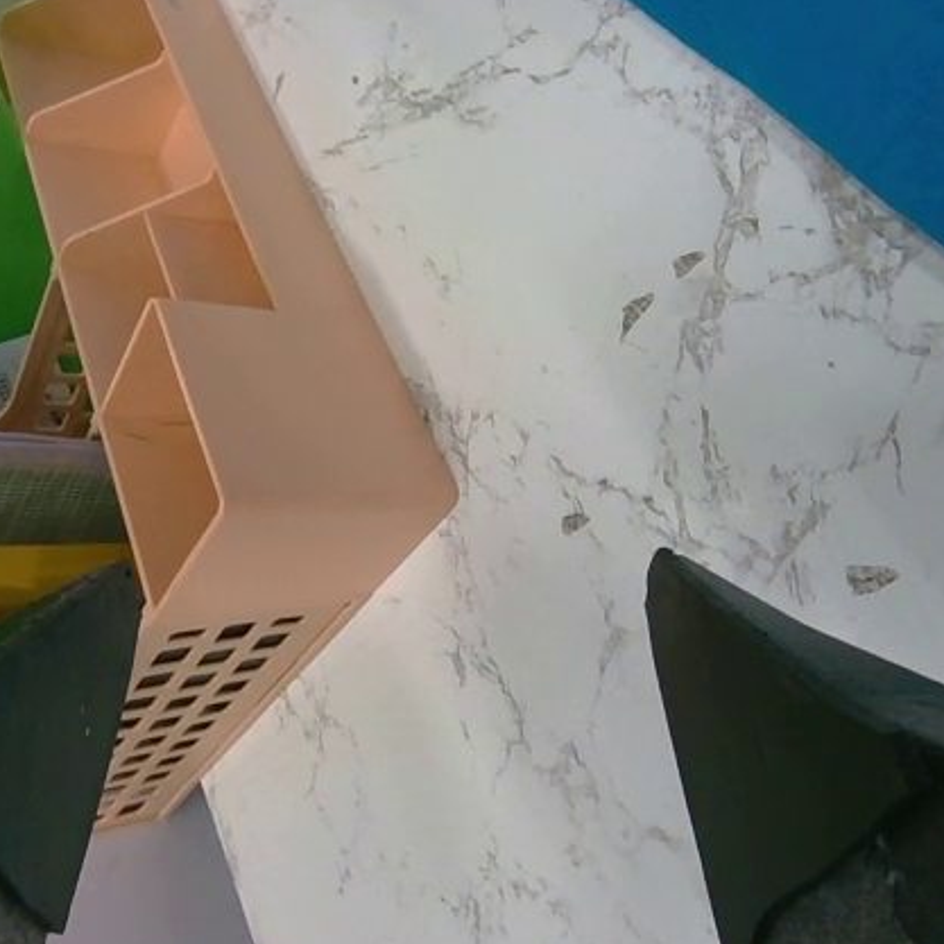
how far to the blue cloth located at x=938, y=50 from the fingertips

15.5 centimetres

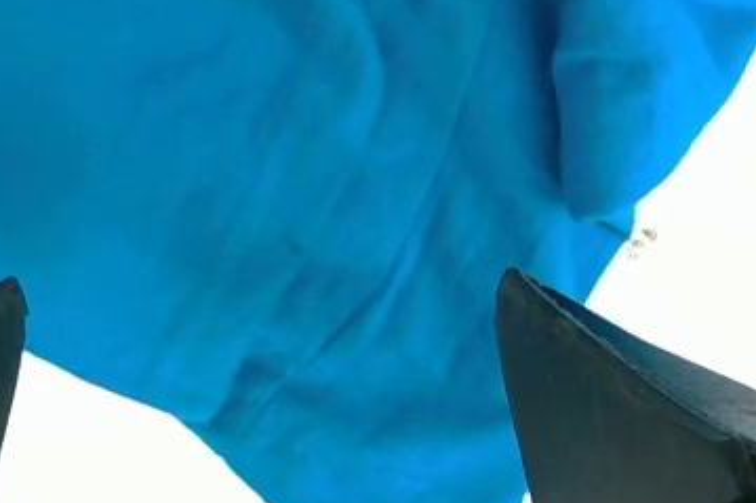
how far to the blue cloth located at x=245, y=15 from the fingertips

6.3 centimetres

